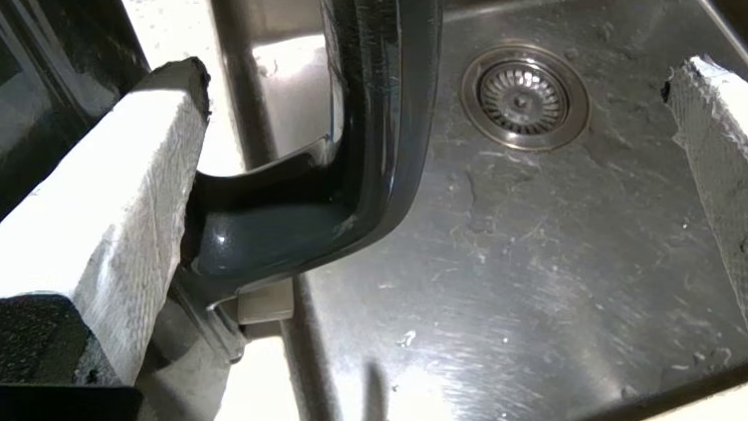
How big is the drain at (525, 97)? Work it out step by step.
Physical size ≈ 11.8 cm
Edges: (461, 97), (587, 97)
Size in the image = 587 − 461 = 126 px
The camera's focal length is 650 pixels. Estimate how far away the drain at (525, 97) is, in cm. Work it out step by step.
Depth = focal length × physical size ÷ size in the image = 650 × 11.8 ÷ 126 = 60.9 cm
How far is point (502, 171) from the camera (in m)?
0.553
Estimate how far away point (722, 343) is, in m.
0.483
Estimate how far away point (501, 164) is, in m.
0.557
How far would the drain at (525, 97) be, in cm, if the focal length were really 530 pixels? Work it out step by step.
Depth = focal length × physical size ÷ size in the image = 530 × 11.8 ÷ 126 = 49.6 cm
